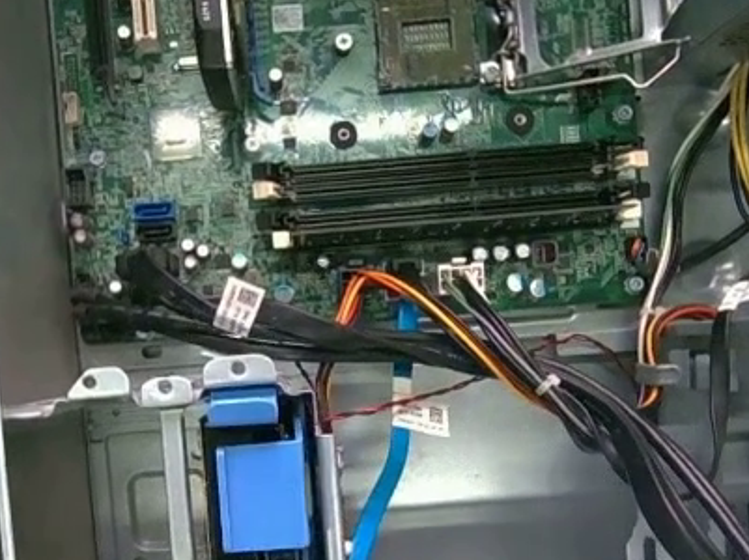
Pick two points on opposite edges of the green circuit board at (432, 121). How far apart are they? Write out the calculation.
Actual size ~ 24.6 cm
Endpoints: (62, 121), (639, 121)
Size in the image = 639 - 62 = 577 px
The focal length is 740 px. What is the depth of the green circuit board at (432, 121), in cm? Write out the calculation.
Distance from the camera = focal length * actual size / size in the image = 740 * 24.6 / 577 = 31.5 cm
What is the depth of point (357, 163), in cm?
31.3
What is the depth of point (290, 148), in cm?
31.6
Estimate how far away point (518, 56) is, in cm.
30.9
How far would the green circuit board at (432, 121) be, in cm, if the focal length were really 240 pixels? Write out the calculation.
Distance from the camera = focal length * actual size / size in the image = 240 * 24.6 / 577 = 10.2 cm
